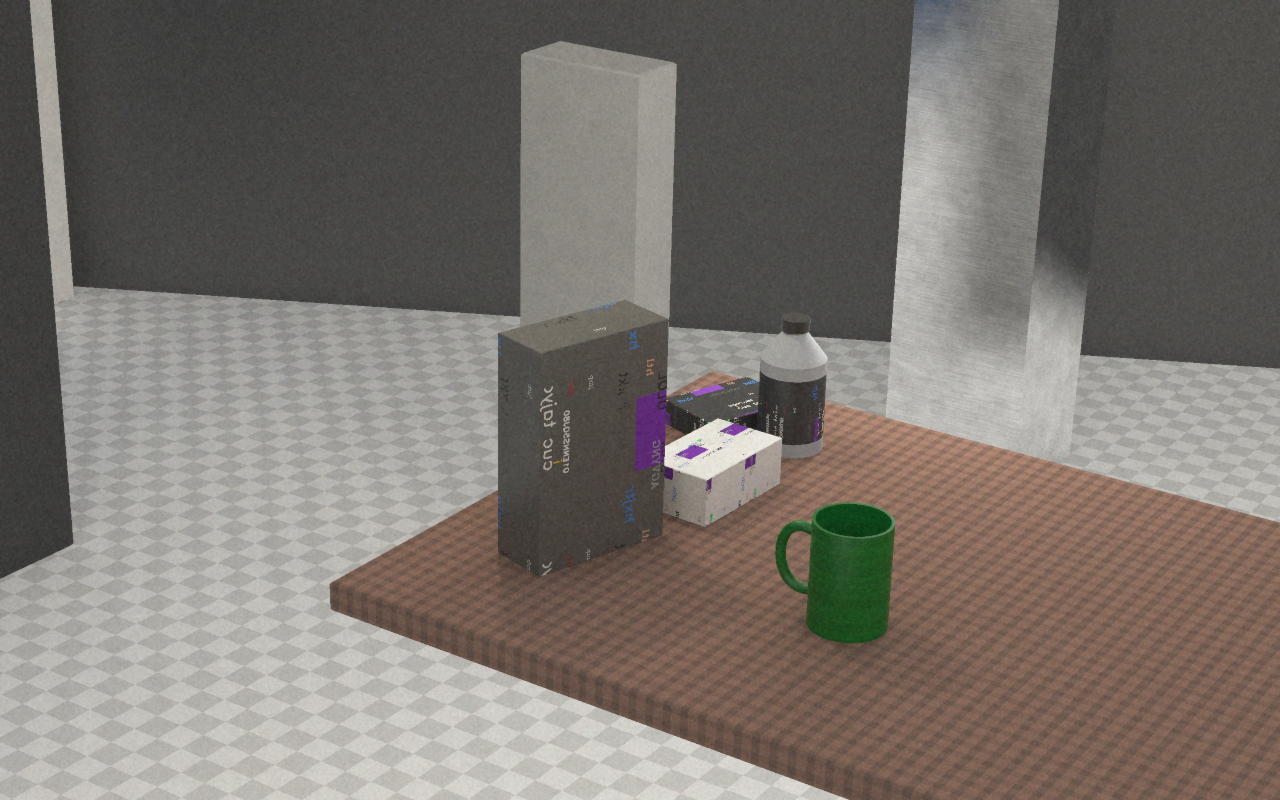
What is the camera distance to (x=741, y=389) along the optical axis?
2.48 m

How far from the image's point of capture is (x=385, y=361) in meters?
4.99

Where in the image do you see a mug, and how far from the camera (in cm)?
(844,570), 198.4 cm

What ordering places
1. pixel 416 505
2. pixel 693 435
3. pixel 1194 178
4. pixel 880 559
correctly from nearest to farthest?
pixel 880 559, pixel 693 435, pixel 416 505, pixel 1194 178

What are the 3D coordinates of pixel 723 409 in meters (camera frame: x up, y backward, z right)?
(-0.010, -2.424, 0.089)

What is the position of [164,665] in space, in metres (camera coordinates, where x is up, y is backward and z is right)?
(-0.435, -3.727, -0.780)

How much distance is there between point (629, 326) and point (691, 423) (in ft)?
1.12

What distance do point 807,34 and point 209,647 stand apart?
1.98 metres

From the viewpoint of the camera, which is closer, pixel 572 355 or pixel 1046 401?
pixel 572 355

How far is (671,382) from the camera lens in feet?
16.12

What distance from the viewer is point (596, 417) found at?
2.10 m

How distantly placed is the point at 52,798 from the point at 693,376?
1981 mm

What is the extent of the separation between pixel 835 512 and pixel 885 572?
0.07 metres

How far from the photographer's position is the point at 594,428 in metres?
2.10

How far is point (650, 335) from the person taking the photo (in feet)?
6.92

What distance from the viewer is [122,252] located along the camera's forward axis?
533.7cm

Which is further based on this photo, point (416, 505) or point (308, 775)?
point (416, 505)

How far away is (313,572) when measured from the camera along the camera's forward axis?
4.05 meters
